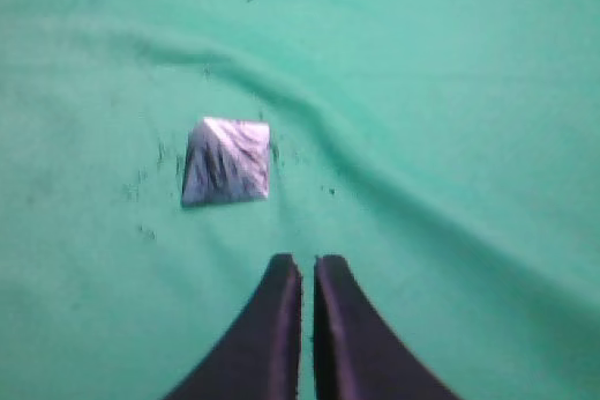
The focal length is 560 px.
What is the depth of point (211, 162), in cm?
36.9
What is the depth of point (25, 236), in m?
0.388
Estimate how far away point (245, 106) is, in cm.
42.7
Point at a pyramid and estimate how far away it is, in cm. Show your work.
Location: (226, 164)
Edges: (224, 202), (226, 119)
Span in the image = sqrt((226 - 224)^2 + (202 - 119)^2) = 83 px
Real span: about 5.7 cm
Depth = focal length * real span / span in the image = 560 * 5.7 / 83 = 38.5 cm
